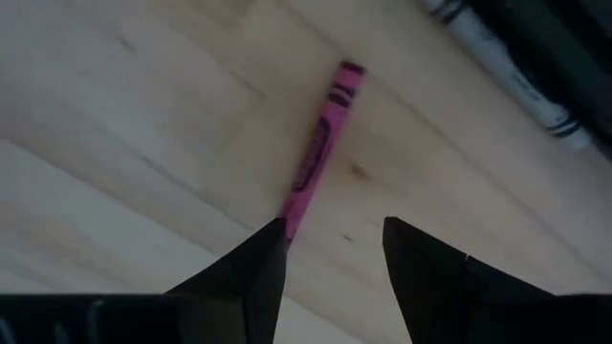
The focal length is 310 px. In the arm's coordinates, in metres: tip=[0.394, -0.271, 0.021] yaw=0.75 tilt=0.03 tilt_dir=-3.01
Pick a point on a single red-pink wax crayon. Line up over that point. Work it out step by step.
Single red-pink wax crayon: pixel (318, 152)
Spot straight below the gripper: (336, 201)
Gap right in the picture: about -0.007 m
Gap up in the picture: about 0.022 m
Picture right, in the arm's axes = (cos(yaw), sin(yaw)) = (cos(0.75), sin(0.75)) = (0.732, 0.682)
Picture up, in the arm's axes = (-sin(yaw), cos(yaw)) = (-0.682, 0.732)
Move = gap right * picture right + gap up * picture up = -0.007 * (0.732, 0.682) + 0.022 * (-0.682, 0.732) = (-0.020, 0.011) m
New position = tip + move = (0.394, -0.271) + (-0.020, 0.011) = (0.374, -0.260) m
Length of the move = sqrt((-0.020)^2 + 0.011^2) = 0.023 m
Lined up to begin with (within 0.02 m)? 0.023 >= 0.02, so no
